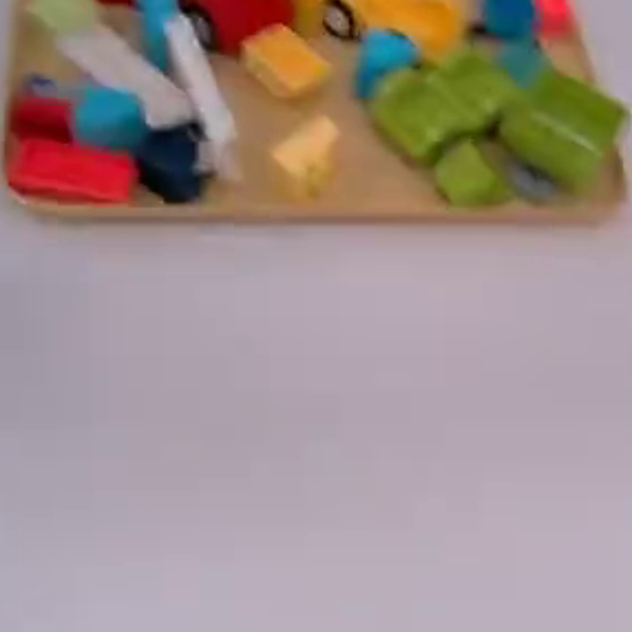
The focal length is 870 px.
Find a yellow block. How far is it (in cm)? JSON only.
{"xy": [303, 155], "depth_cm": 49.0}
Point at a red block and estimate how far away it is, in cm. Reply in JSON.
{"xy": [45, 166], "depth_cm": 47.4}
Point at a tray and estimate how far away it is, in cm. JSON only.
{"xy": [378, 186], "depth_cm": 52.8}
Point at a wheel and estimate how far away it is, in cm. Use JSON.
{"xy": [339, 20], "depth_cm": 58.2}
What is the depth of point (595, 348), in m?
0.502
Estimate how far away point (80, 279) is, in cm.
46.6
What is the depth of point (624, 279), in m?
0.531
